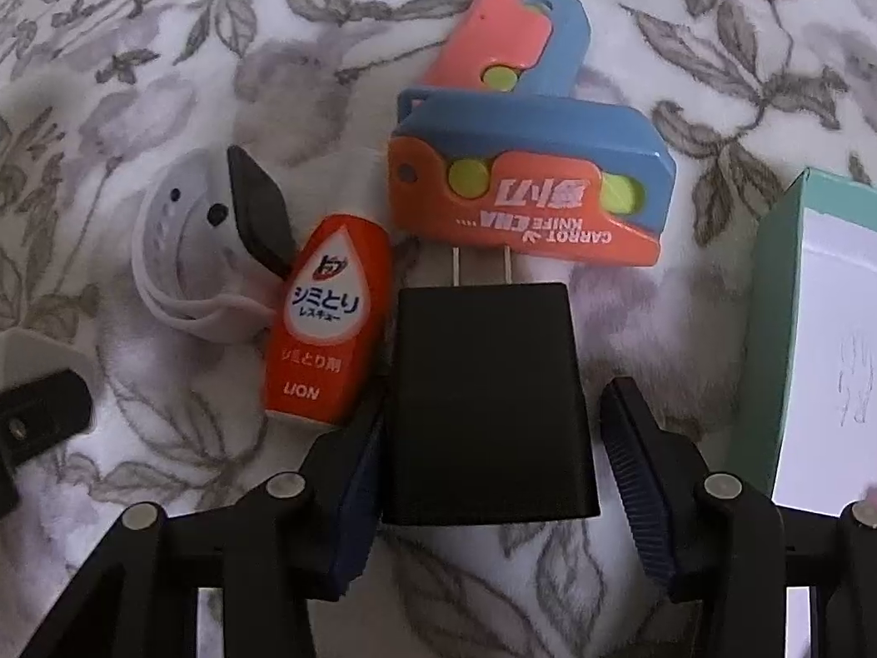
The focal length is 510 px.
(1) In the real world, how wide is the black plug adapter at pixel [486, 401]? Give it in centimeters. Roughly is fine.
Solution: 4cm.
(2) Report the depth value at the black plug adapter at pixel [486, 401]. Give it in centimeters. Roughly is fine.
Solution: 10cm.
